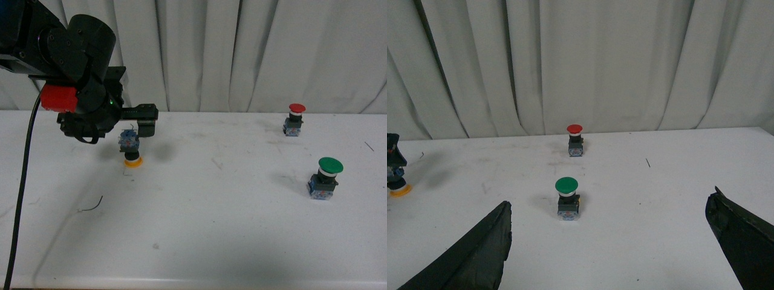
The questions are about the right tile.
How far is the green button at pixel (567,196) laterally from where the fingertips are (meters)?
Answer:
0.03 metres to the left
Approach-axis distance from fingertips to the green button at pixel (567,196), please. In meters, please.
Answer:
0.23 metres
